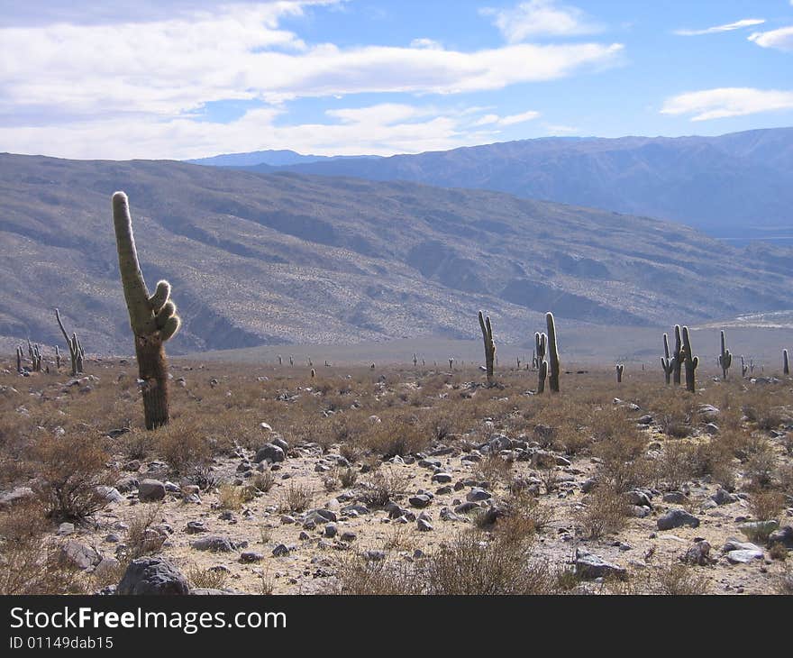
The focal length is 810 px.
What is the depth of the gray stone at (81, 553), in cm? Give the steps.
Opposite edges: (60, 548), (100, 562)
True size ≈ 34.0 cm
Apparent size = √((100 − 60)² + (562 − 548)²) = 42 px
Distance = focal length × true size ÷ apparent size = 810 × 34.0 ÷ 42 = 655.7 cm
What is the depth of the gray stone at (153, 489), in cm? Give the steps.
Opposite edges: (138, 490), (166, 490)
True size ≈ 31.8 cm
Apparent size = 166 − 138 = 28 px
Distance = focal length × true size ÷ apparent size = 810 × 31.8 ÷ 28 = 919.9 cm
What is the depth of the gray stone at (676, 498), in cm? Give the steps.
Opposite edges: (662, 497), (688, 499)
True size ≈ 28.8 cm
Apparent size = √((688 − 662)² + (499 − 497)²) = 26 px
Distance = focal length × true size ÷ apparent size = 810 × 28.8 ÷ 26 = 897.2 cm
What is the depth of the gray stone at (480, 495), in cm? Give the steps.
Opposite edges: (466, 495), (491, 495)
True size ≈ 28.2 cm
Apparent size = 491 − 466 = 25 px
Distance = focal length × true size ÷ apparent size = 810 × 28.2 ÷ 25 = 913.7 cm
